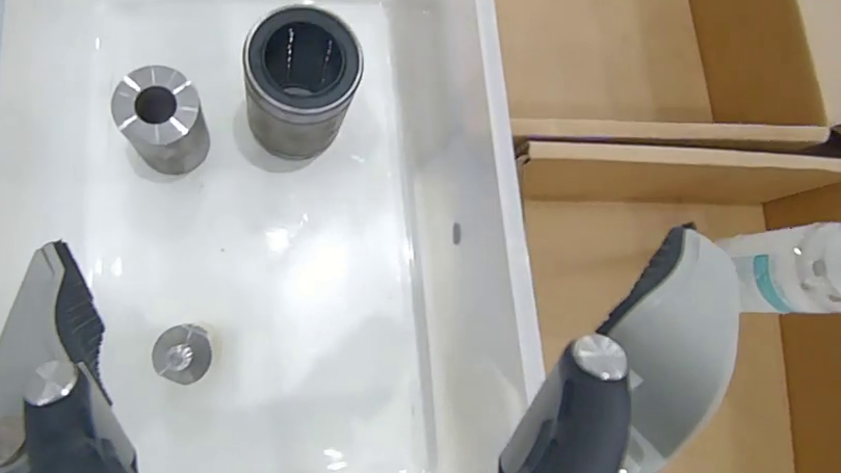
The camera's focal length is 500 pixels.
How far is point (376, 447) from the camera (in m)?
0.257
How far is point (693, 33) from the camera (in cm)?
32.8
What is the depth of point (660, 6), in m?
0.329
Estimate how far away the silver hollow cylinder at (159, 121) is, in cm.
22.3
